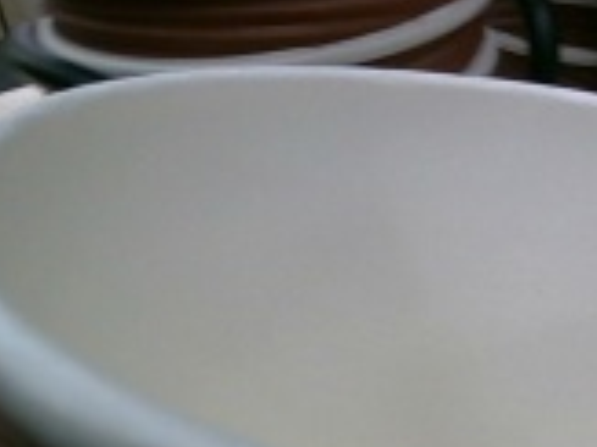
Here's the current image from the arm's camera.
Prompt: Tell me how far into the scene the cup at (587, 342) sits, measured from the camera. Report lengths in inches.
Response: About 3.6 in.

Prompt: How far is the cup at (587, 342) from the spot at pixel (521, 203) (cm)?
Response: About 1.9 cm.

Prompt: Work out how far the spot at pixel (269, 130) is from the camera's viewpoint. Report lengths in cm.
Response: About 9.1 cm.

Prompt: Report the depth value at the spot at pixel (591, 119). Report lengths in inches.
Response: About 3.7 in.

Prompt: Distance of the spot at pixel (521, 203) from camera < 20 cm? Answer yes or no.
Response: Yes.

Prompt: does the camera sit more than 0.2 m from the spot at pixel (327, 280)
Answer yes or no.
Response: No.

